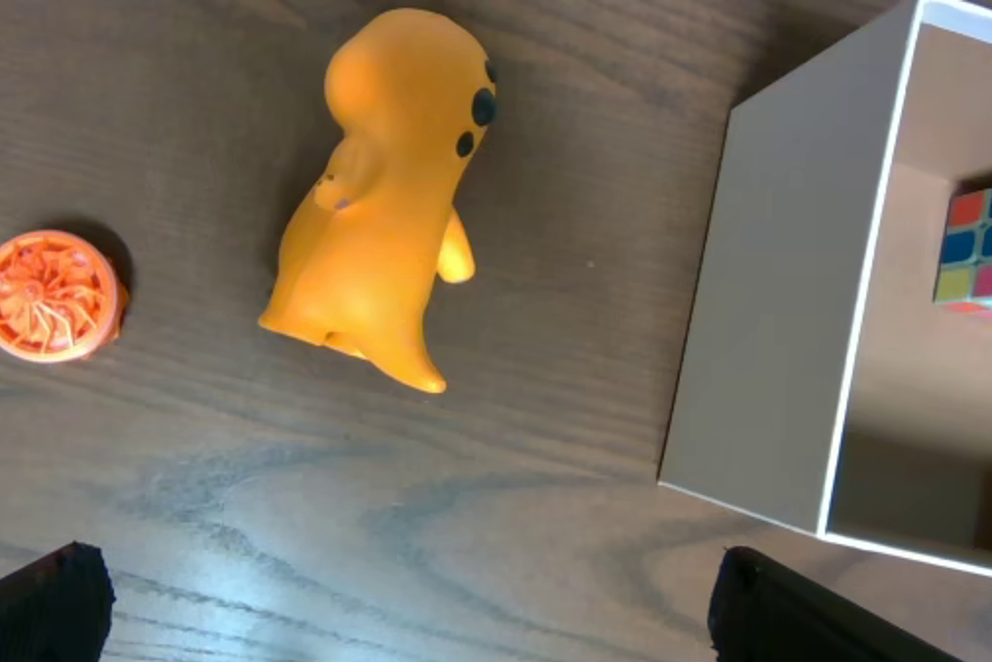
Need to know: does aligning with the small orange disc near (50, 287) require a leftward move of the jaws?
Yes.
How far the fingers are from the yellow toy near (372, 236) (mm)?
147
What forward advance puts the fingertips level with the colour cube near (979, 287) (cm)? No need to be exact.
21
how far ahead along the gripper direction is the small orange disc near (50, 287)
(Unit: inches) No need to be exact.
6
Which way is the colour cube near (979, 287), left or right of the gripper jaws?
right
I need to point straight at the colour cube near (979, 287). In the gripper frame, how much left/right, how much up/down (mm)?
right: 270, then down: 30
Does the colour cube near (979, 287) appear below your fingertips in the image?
No.
